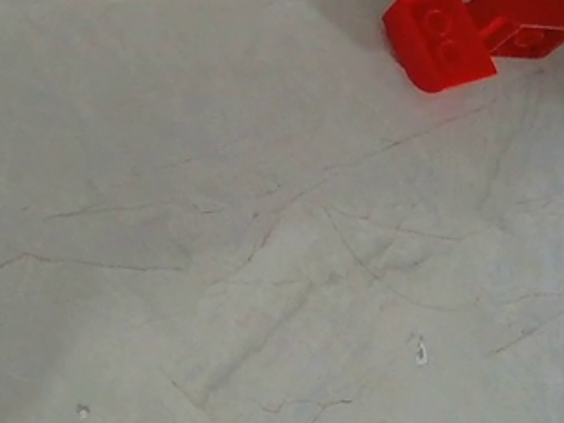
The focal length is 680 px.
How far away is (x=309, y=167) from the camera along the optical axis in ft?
0.97

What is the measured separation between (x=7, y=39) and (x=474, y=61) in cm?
20.3

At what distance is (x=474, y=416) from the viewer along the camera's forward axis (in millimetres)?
290

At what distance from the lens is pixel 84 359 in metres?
0.25

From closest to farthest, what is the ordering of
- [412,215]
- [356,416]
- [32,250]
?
[32,250], [356,416], [412,215]

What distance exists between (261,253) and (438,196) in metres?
0.09

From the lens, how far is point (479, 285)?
0.31m

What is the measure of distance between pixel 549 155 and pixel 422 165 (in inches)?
2.76

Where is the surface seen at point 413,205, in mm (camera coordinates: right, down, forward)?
(58, -3, 307)

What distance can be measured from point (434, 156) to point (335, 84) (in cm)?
5.6

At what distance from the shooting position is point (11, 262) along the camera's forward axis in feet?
0.81

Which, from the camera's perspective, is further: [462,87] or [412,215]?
[462,87]

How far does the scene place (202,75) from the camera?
0.950 ft

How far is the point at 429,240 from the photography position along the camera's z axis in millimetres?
305

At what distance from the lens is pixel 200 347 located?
10.27 inches

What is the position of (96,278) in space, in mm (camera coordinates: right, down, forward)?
(-70, 25, 255)

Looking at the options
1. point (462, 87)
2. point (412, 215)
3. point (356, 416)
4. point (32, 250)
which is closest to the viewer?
point (32, 250)

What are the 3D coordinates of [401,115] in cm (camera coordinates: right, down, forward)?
(5.5, -4.5, 31.7)

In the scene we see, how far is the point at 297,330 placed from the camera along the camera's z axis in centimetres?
27.5

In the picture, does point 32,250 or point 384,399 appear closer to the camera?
point 32,250

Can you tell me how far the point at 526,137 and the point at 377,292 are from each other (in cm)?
11.4

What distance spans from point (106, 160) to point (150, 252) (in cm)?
4.1

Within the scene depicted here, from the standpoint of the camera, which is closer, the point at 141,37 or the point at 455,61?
the point at 141,37
